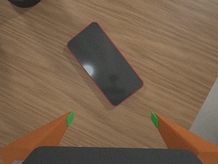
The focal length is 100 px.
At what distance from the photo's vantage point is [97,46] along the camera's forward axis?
19.2 cm

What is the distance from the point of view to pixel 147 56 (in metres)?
0.20

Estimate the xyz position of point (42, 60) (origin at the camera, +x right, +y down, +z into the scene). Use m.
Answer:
(-0.132, -0.043, 0.206)

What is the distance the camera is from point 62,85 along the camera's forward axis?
0.675 ft

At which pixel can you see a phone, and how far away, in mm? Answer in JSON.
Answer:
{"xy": [105, 64], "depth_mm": 193}

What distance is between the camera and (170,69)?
0.20 metres

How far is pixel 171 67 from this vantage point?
0.20 meters

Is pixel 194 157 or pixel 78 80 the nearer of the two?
pixel 194 157

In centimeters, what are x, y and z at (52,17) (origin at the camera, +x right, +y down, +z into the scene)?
(-11.0, -12.6, 20.2)

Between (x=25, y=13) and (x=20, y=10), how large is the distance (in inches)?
0.49

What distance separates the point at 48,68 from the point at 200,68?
28.9 cm

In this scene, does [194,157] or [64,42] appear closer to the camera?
[194,157]

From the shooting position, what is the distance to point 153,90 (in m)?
0.20

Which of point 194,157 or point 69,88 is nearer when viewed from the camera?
point 194,157

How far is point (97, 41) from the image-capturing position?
0.19 meters

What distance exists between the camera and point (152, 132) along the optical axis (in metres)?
0.20

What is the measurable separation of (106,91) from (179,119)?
14.8 cm

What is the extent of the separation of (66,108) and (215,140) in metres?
1.37
